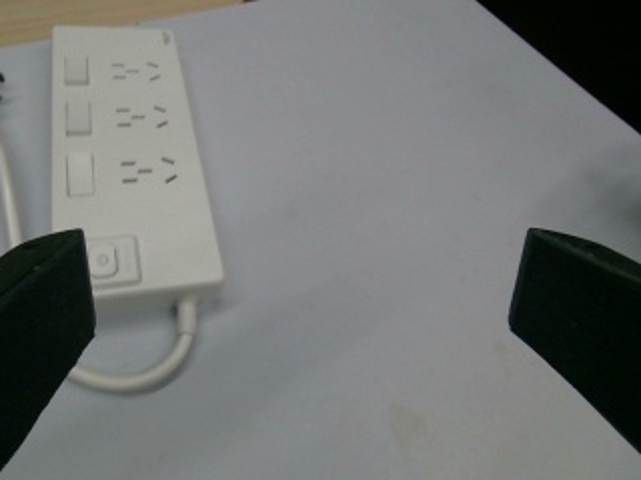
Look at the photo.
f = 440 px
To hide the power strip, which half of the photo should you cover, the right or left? left
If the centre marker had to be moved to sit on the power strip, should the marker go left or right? left
